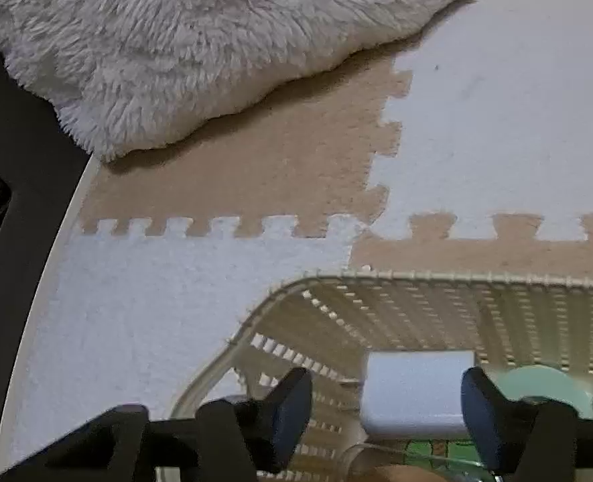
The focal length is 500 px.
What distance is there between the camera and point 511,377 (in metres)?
0.183

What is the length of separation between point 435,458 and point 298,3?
0.261m

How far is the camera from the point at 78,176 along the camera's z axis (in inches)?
18.40

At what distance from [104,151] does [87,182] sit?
0.085 meters

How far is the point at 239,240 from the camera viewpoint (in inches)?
12.60

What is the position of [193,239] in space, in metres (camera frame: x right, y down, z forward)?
(-0.072, -0.001, 0.342)

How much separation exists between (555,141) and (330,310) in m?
0.159

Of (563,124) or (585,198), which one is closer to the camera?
(585,198)

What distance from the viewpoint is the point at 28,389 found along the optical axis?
377 millimetres

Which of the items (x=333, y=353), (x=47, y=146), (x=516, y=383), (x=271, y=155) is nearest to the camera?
(x=516, y=383)

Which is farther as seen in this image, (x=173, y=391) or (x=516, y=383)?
(x=173, y=391)

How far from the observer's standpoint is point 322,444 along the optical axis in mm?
209

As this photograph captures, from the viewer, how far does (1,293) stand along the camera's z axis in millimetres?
398

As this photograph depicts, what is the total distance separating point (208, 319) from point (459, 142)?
0.606ft

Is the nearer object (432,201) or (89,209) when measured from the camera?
(432,201)

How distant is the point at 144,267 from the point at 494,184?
24.8 cm

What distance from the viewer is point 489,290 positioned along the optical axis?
0.452 ft

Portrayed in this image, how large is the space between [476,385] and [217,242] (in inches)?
9.49

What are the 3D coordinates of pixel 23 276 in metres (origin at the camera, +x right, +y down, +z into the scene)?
(-0.260, 0.031, 0.419)

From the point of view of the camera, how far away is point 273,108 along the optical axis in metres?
0.363

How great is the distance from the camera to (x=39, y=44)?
12.09 inches

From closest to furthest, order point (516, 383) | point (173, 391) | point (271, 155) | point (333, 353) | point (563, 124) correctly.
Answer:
1. point (516, 383)
2. point (333, 353)
3. point (563, 124)
4. point (173, 391)
5. point (271, 155)

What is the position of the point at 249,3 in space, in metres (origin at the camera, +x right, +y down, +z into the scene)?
(-0.033, -0.143, 0.280)
